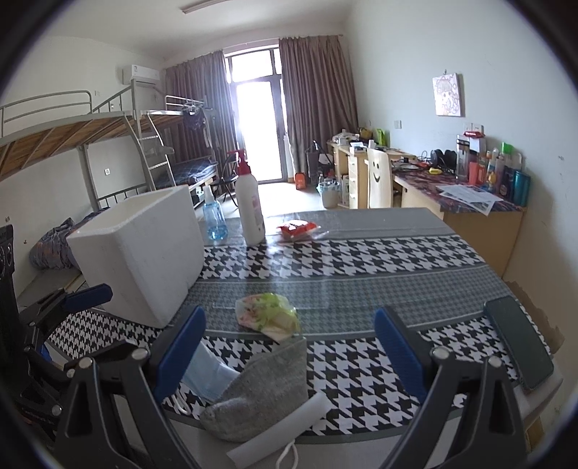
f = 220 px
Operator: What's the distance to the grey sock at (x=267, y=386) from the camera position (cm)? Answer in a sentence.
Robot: In camera coordinates, the grey sock at (x=267, y=386) has a depth of 17.7 centimeters.
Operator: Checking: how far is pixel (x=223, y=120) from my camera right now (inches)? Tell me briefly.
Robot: The depth of pixel (x=223, y=120) is 126.9 inches.
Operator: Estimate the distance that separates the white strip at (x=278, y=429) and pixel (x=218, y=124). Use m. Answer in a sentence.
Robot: In the real scene, the white strip at (x=278, y=429) and pixel (x=218, y=124) are separated by 3.995 meters, point to point.
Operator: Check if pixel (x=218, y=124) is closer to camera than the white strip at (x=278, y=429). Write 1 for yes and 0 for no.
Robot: 0
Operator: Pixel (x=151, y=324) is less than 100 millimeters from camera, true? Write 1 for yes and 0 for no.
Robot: 0
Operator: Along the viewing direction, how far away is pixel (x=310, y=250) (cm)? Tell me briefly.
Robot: The distance from the camera to pixel (x=310, y=250) is 41.7 centimeters.
